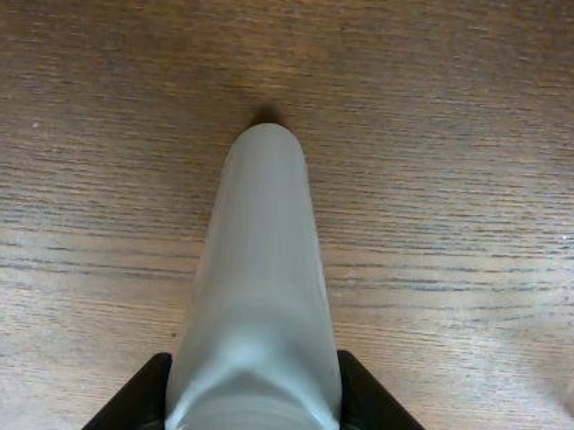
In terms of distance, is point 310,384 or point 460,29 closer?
point 310,384

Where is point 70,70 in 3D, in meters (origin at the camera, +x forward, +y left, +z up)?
(0.139, 0.070, 0.047)

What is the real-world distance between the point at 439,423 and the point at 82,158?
0.209 metres

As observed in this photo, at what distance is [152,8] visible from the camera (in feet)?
0.432

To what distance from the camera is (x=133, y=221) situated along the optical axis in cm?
16.7

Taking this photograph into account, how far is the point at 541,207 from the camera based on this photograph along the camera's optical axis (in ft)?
0.553

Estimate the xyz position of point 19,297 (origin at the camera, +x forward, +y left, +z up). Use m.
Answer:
(0.184, 0.116, -0.036)

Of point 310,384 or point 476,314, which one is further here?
point 476,314

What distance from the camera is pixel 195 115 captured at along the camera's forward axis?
148mm

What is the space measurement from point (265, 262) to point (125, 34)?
90 millimetres

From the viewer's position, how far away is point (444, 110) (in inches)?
5.90

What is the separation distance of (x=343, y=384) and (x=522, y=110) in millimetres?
117

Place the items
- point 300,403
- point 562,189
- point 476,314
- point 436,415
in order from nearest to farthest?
point 300,403 → point 562,189 → point 476,314 → point 436,415

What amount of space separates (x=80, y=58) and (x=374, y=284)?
0.137 meters

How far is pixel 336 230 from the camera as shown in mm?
171

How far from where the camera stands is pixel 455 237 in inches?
6.85

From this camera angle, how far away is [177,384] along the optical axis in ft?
0.256

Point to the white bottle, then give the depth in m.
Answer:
(258, 285), 0.090 m
